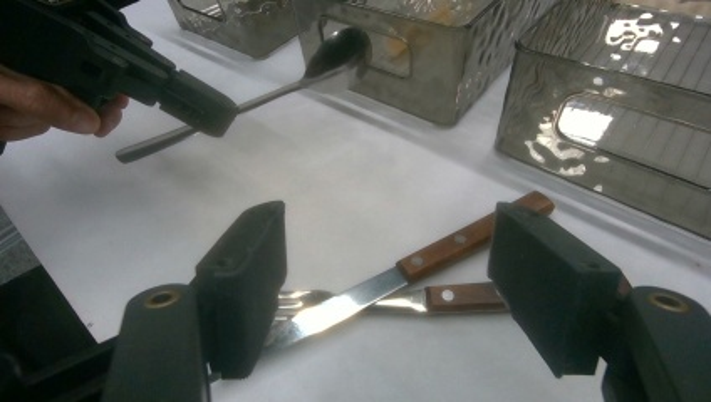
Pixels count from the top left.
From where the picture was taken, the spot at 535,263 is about 8.0 centimeters away.
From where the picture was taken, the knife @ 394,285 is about 18.8 centimeters away.
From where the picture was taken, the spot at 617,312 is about 6.7 centimeters away.
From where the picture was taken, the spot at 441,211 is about 22.4 centimeters away.
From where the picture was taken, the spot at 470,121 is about 27.2 centimeters away.
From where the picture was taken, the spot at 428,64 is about 23.7 centimeters away.
